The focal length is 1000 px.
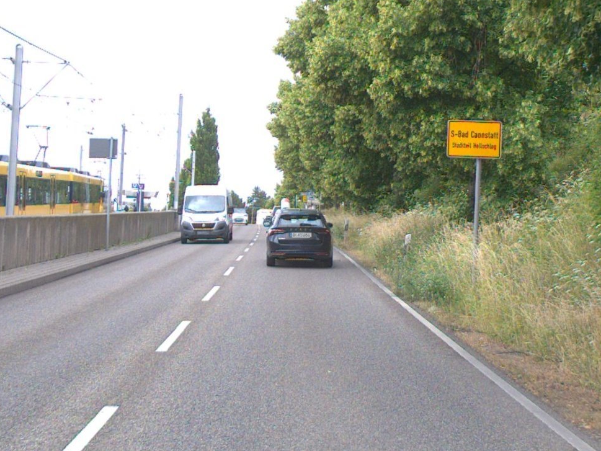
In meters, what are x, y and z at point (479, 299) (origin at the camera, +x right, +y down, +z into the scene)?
(2.85, 1.12, 15.94)

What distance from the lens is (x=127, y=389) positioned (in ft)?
28.2

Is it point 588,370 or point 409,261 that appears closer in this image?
point 588,370

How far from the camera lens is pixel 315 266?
86.1 ft

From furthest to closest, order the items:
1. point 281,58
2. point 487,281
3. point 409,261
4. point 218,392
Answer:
point 281,58
point 409,261
point 487,281
point 218,392

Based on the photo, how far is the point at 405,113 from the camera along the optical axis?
74.2 ft

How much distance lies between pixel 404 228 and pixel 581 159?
5.46 meters

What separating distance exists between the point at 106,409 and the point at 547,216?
13.3 metres

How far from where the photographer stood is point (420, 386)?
349 inches

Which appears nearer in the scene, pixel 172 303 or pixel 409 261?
pixel 172 303

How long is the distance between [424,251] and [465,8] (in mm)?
5139

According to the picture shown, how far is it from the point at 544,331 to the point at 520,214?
1030 centimetres

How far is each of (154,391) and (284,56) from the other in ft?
110

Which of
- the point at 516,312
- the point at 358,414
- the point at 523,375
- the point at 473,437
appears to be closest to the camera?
the point at 473,437

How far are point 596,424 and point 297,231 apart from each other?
58.4 ft

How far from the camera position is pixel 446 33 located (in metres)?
22.1

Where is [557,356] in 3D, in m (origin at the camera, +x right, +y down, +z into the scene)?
(2.80, 1.35, 10.88)

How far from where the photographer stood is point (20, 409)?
7.66 meters

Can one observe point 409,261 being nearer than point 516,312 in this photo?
No

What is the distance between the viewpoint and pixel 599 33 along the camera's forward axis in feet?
30.0

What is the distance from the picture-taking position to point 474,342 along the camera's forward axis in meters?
12.1

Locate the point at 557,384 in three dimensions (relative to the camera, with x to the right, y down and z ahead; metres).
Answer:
(2.36, 1.39, 9.21)

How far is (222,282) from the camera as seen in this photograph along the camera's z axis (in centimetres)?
2057
